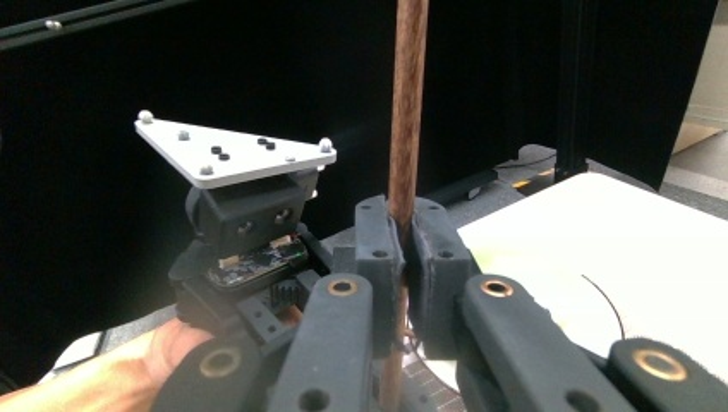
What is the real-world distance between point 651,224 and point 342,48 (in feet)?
3.196

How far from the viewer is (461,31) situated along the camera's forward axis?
132.3 cm

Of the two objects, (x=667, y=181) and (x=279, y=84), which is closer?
(x=279, y=84)

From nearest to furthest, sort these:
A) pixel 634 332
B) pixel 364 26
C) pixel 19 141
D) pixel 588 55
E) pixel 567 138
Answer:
pixel 634 332
pixel 19 141
pixel 364 26
pixel 588 55
pixel 567 138

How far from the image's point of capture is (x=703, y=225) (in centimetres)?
41.5

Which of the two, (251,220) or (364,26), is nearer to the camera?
(251,220)

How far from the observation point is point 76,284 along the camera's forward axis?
1.162m

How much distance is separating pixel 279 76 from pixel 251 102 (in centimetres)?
11.3

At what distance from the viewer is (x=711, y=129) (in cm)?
167.8

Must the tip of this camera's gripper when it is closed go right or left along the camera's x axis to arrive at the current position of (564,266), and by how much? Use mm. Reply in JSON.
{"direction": "right", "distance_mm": 214}

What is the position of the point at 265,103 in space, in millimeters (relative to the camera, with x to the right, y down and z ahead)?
(-299, -308, 1138)

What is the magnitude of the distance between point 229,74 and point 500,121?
1091 millimetres

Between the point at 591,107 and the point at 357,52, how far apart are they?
0.905 m

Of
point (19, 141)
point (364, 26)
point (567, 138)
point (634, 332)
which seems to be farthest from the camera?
point (567, 138)

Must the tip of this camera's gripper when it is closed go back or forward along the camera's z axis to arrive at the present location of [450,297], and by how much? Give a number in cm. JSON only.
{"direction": "back", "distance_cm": 3.2}

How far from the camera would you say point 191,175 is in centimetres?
13.5

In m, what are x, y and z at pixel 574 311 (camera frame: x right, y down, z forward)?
(0.206, 0.104, 0.361)

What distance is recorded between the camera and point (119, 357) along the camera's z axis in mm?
242

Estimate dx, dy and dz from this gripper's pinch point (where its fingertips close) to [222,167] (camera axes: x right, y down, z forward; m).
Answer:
(-0.062, -0.021, 0.027)

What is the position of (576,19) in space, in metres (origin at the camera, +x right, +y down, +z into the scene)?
(0.725, -0.630, 1.260)

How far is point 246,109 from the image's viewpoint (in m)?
1.122

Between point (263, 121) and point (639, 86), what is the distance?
121.1 centimetres

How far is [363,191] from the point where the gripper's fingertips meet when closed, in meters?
1.327

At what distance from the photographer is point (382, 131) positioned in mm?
1350

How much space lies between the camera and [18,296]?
1109 mm

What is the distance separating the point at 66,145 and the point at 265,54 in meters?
0.581

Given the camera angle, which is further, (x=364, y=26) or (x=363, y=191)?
(x=363, y=191)
